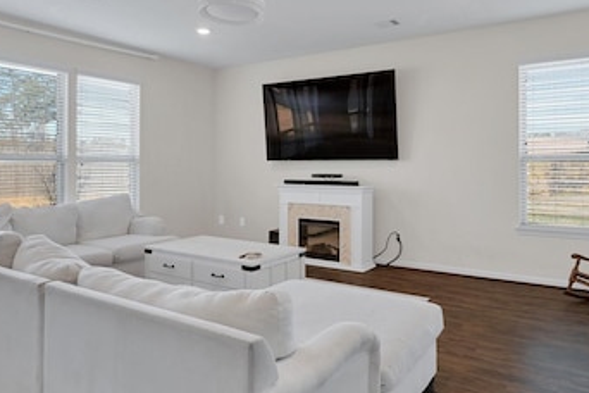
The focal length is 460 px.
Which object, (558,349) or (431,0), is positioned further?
(431,0)

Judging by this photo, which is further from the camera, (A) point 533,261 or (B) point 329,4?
(A) point 533,261

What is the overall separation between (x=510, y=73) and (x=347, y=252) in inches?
101

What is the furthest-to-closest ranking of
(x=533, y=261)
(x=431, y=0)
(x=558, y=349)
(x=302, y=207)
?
1. (x=302, y=207)
2. (x=533, y=261)
3. (x=431, y=0)
4. (x=558, y=349)

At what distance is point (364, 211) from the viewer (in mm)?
5281

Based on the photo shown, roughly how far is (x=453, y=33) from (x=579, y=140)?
1636mm

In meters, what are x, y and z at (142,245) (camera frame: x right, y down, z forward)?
(-1.43, 0.44, 4.24)

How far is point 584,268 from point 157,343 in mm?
4353

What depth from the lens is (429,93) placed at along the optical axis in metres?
5.06

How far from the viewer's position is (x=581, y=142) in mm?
4381

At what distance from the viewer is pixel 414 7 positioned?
404 centimetres

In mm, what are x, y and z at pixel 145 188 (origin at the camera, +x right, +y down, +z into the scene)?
(-1918, -120, 5772)

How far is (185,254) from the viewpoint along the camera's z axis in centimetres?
365

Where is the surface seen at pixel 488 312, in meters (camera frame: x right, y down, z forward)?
(1.54, 0.91, 3.81)

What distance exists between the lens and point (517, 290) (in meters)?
4.46

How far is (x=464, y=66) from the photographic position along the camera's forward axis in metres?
4.84

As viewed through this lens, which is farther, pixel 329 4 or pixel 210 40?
pixel 210 40

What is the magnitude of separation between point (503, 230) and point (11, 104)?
5097 mm

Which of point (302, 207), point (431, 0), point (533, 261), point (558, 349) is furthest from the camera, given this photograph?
point (302, 207)

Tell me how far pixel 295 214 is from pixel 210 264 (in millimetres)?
2362

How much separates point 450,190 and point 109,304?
4226 mm

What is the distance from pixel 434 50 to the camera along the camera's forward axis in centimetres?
499

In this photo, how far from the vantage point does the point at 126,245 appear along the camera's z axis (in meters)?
4.16
